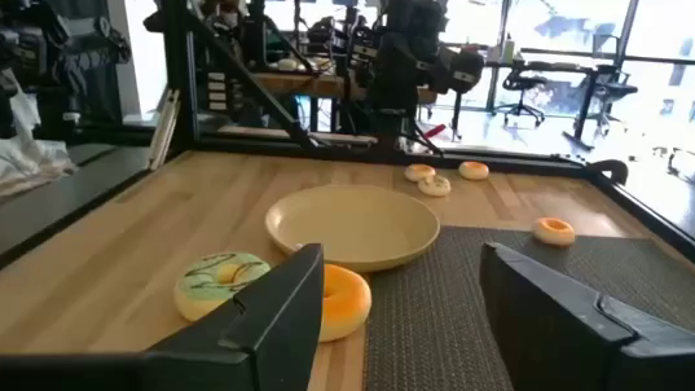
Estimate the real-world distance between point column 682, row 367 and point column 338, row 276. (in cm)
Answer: 32.7 cm
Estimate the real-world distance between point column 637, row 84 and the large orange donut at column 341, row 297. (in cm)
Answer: 444.3 cm
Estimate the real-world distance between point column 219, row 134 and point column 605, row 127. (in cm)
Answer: 412.1 cm
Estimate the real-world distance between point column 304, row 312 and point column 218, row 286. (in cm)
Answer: 28.5 cm
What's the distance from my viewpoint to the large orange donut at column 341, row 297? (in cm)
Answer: 34.6 cm
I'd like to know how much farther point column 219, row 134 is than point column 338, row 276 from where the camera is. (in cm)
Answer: 44.9 cm
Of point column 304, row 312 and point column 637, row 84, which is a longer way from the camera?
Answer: point column 637, row 84
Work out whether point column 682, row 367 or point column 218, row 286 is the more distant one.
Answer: point column 218, row 286
